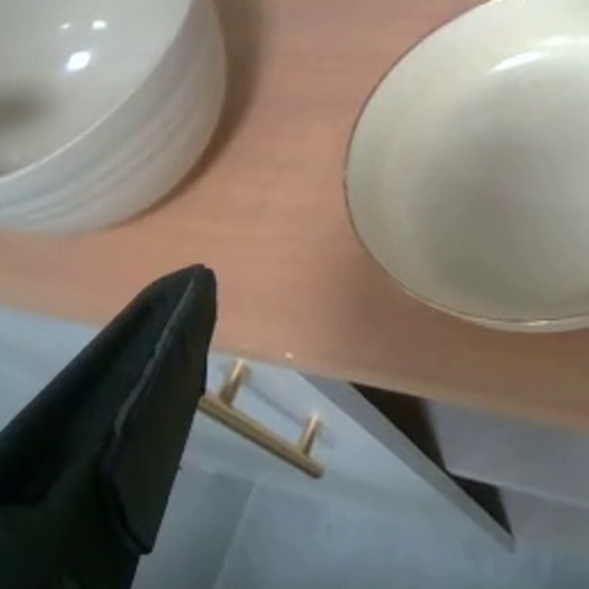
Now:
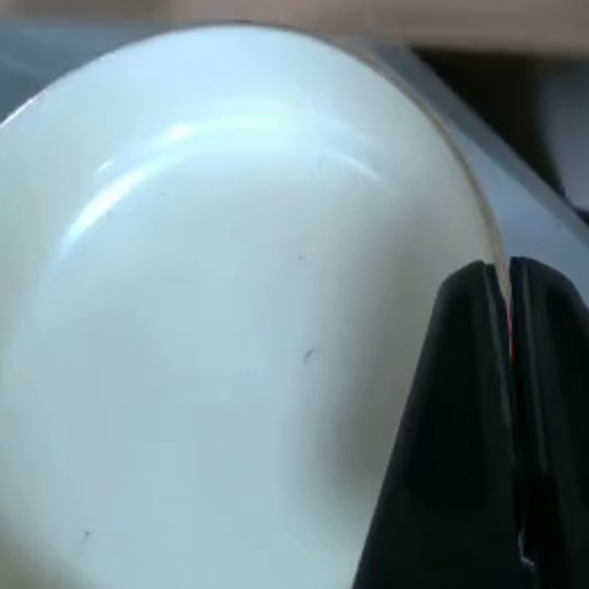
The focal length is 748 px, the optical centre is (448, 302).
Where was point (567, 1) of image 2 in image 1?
[498, 359]
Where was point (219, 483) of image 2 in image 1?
out of view
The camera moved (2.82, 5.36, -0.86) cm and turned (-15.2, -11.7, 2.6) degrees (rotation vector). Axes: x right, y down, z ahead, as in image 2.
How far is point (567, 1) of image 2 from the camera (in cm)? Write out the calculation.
Match in image 1: (498, 359)
Lens distortion: small
Corrected for the turn = (498, 359) rotated by (15.2, 11.7, -2.6) degrees = (657, 150)
Disparity in y = 150 - 1 = 149 px
Pixels from centre = 150 - 302 = -152 px
Depth = (focal length · move down - pixels from centre · move ahead) / disparity = (748 · 5.36 - (-152) · (-0.86)) / 149 = (4009.28 - 130.72) / 149 = 3878.56 / 149 = 26.0 cm
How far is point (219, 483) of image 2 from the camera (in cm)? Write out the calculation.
Match in image 1: out of view, so can't triangulate
Depth ≈ 16.4 cm
